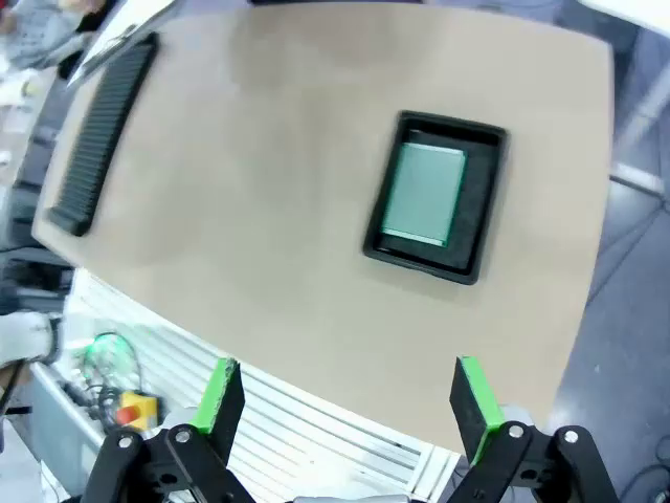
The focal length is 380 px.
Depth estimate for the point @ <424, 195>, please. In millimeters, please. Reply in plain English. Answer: About 442 mm from the camera.
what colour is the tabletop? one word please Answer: beige
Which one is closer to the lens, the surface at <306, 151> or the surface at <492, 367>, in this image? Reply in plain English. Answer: That's the surface at <492, 367>.
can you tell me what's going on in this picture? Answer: a robot gripper with two fingers is over a beige table that has a black tray holding a flat green rectangular piece, with a black ridged rack off to the left.
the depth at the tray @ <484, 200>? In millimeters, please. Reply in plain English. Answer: Roughly 414 mm from the viewpoint.
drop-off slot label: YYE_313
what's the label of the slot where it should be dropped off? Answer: it should go to the slot labelled YYE_313.
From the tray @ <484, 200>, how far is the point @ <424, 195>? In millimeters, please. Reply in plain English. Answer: Estimated: 73 mm.
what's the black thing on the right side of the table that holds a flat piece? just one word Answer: tray
